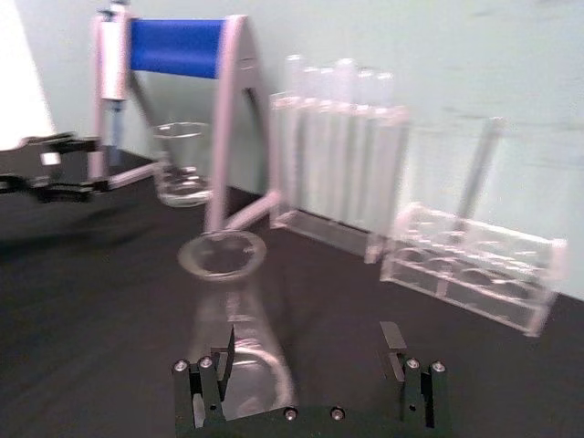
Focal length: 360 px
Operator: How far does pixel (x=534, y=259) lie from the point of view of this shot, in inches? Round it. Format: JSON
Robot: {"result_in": 15}
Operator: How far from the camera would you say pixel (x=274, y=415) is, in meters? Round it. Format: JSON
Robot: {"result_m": 0.11}
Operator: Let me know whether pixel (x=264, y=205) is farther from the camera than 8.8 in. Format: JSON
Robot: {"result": true}
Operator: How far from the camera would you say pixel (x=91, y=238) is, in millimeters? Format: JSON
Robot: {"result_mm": 484}
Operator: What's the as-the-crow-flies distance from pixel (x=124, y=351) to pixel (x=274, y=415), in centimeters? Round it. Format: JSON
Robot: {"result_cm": 27}
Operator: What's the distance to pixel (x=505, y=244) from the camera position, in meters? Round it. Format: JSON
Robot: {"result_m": 0.41}
